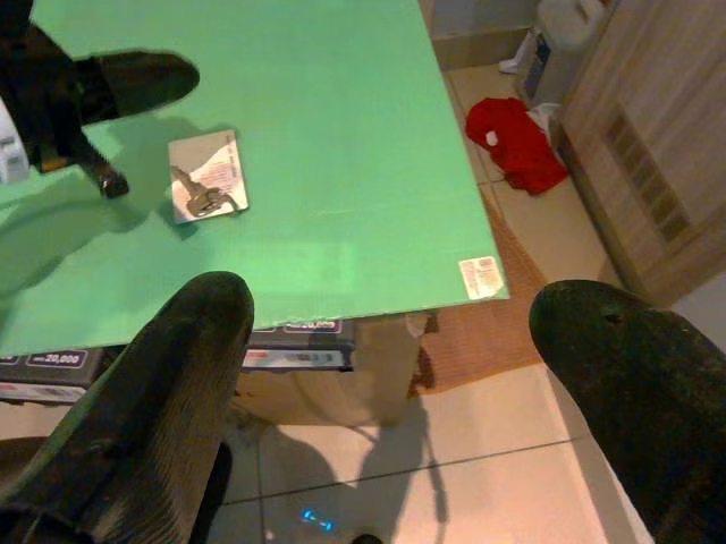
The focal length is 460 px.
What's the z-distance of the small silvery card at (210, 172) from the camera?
about 33.3 cm
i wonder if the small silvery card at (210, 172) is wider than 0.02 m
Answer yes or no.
yes
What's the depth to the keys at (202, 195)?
about 32.3 cm
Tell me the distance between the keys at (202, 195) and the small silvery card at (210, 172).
about 2.1 cm
